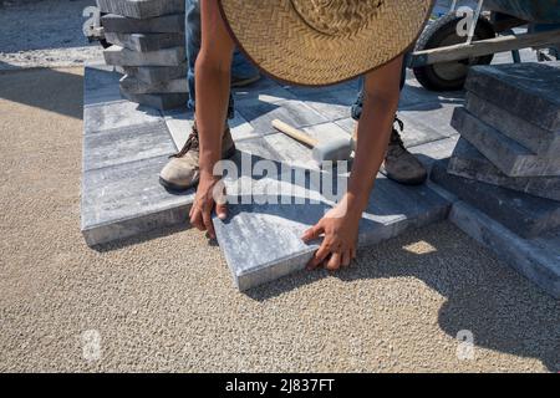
What's the depth of the rubber mallet in this frame? Reply in plain English. Answer: The rubber mallet is at a depth of 168 cm.
depth of the work boot near (189,162)
Reply in plain English. Answer: The work boot near (189,162) appears at a camera distance of 163 cm.
How far does the surface at (208,296) lie from the point of view of this shot? Reply in plain English. Answer: From where the picture was taken, the surface at (208,296) is about 133 cm away.
What's nearer the camera in this picture, the surface at (395,13) or the surface at (154,240)? Reply in plain English. Answer: Comparing the surface at (395,13) and the surface at (154,240), the smaller distance from the camera belongs to the surface at (395,13).
Depth estimate for the surface at (387,280), please. Reply in plain English. Answer: The surface at (387,280) has a depth from the camera of 136 cm.
Distance from the rubber mallet near (319,147) to the work boot near (189,162)? Reply in plain English. Answer: The work boot near (189,162) and the rubber mallet near (319,147) are 40 cm apart.
